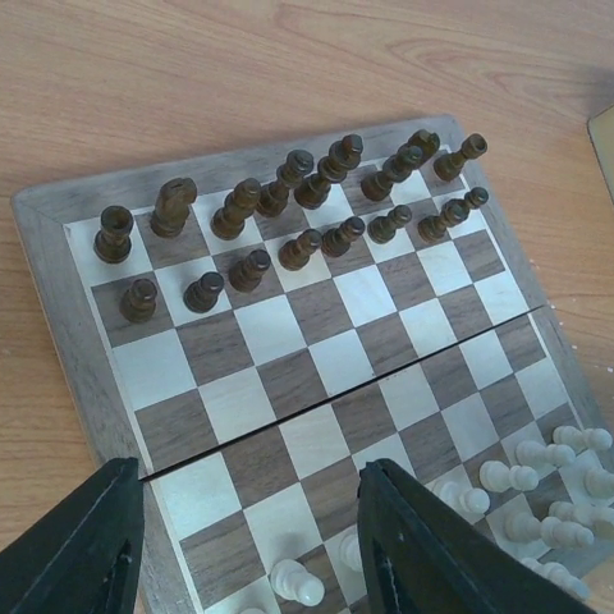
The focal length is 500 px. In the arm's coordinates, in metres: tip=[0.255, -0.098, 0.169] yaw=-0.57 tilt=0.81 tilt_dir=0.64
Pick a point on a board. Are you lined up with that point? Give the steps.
Board: pixel (177, 390)
Where the gripper would land if it went straight down: (147, 481)
Offset right in the image ≈ 0.012 m
Offset up in the image ≈ 0.039 m
Image right, in the arm's axes = (cos(yaw), sin(yaw)) = (cos(-0.57), sin(-0.57)) = (0.842, -0.540)
Image up, in the arm's axes = (-sin(yaw), cos(yaw)) = (0.540, 0.842)
Move = offset right · image right + offset up · image up = 0.012 · (0.842, -0.540) + 0.039 · (0.540, 0.842) = (0.031, 0.026) m
Goal = tip + move = (0.255, -0.098) + (0.031, 0.026) = (0.286, -0.072) m
Distance to move = √(0.031² + 0.026²) = 0.040 m
Lined up (within 0.02 m)? 0.040 ≥ 0.02, so no
